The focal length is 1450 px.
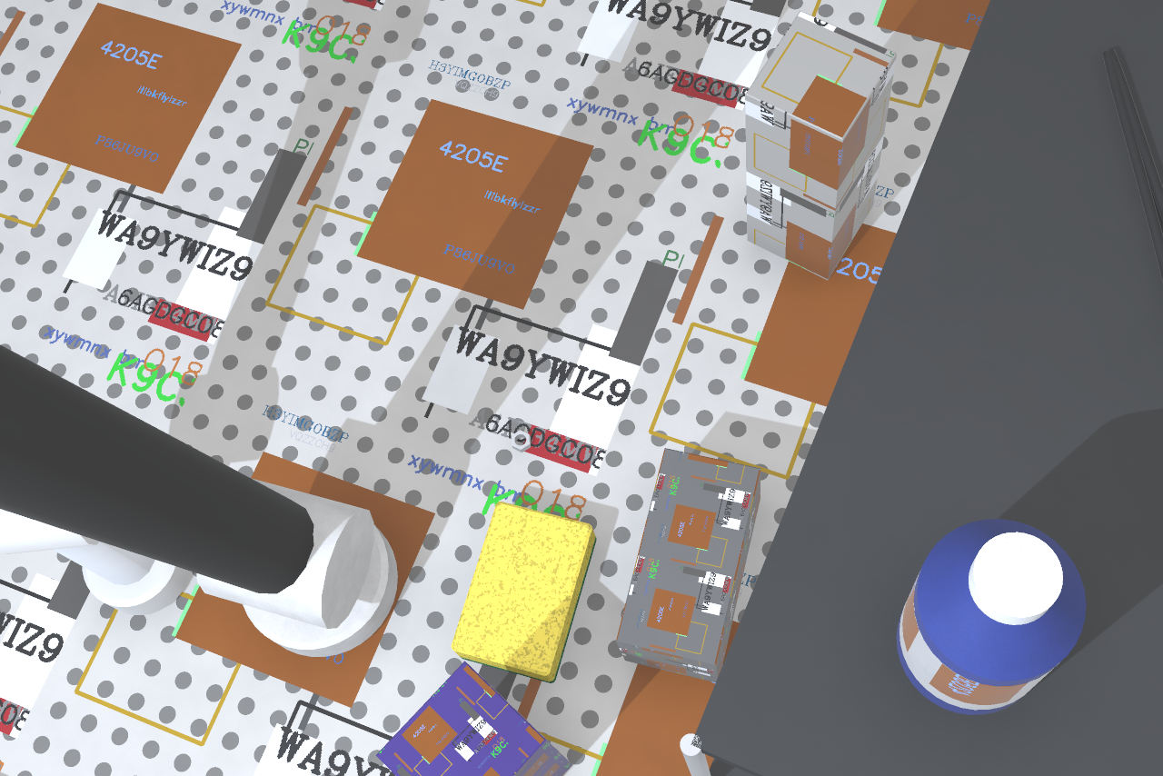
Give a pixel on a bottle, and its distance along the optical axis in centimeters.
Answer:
(989, 616), 50.9 centimeters

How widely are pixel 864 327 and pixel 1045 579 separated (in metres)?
0.198

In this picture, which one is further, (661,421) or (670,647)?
(661,421)

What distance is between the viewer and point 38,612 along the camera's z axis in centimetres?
103.0

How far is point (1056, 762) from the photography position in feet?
1.956

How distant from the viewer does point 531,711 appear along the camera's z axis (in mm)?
967

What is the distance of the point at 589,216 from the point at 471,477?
21.9 cm

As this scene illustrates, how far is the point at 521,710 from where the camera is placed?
96.8cm

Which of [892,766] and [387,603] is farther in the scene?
[387,603]

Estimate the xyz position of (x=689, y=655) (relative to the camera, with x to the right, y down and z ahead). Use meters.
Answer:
(0.066, 0.165, 0.898)

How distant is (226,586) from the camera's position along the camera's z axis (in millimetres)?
906

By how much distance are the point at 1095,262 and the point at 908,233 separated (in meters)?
0.086

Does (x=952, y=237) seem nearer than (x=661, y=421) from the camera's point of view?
Yes

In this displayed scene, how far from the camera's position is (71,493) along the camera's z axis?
0.613 meters

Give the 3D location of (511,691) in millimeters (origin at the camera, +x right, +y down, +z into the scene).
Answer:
(-46, 203, 973)

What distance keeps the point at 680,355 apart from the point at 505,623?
232mm

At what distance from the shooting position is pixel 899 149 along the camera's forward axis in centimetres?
108.3

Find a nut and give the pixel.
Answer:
(517, 437)

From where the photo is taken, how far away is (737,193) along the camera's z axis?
1.086 meters
